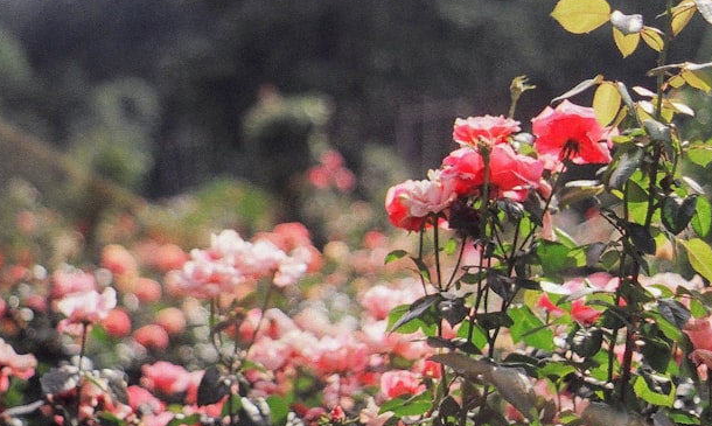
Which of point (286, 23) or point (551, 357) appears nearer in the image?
point (551, 357)

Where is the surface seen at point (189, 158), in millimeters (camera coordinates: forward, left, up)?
(20870, 3867, 1275)

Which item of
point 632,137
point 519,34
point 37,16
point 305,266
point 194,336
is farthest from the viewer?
point 37,16

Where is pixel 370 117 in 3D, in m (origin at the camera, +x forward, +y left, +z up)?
(11.55, -0.18, 1.22)

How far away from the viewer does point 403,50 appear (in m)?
12.3

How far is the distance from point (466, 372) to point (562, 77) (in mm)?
1215

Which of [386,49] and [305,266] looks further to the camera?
[386,49]

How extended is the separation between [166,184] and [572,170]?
21332 mm

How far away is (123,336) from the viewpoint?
372 cm

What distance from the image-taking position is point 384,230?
20.0 feet

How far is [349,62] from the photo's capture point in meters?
13.5

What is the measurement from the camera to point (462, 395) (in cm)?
115

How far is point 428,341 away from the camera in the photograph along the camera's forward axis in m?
1.08

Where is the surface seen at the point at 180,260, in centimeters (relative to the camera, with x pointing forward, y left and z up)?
(407, 80, -22)

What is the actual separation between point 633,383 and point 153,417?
32.9 inches

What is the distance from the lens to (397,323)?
3.90 ft

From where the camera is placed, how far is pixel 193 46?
51.6 feet

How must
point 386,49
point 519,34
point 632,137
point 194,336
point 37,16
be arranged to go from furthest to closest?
point 386,49 → point 37,16 → point 519,34 → point 194,336 → point 632,137

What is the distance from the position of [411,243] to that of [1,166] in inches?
146

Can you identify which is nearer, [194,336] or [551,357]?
[551,357]

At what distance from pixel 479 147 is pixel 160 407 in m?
0.93

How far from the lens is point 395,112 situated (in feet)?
32.0

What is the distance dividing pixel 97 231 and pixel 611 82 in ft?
19.9
